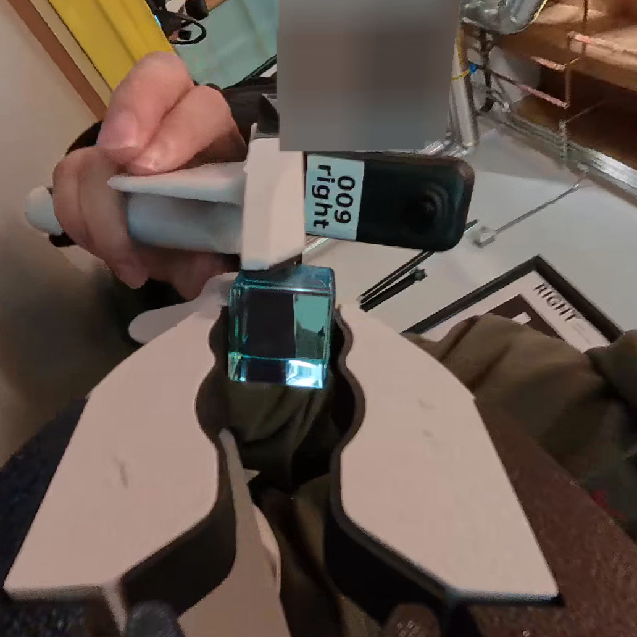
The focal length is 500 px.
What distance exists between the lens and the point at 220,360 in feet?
0.368

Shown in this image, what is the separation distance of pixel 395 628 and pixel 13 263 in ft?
0.785

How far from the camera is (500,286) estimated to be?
936 millimetres

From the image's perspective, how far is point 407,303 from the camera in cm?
366.3

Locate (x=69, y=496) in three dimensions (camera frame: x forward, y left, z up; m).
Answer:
(0.069, 0.037, -0.027)

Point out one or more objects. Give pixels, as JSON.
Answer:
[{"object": "clear blue-green cube", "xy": [280, 337]}]

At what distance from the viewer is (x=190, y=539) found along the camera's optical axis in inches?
2.55

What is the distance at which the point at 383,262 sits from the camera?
155.78 inches

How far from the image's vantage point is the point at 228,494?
73mm

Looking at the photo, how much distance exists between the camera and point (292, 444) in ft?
1.447

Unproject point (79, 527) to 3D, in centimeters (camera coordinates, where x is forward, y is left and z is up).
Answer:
(6.5, 3.4, -3.0)

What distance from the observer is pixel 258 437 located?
42.8 cm
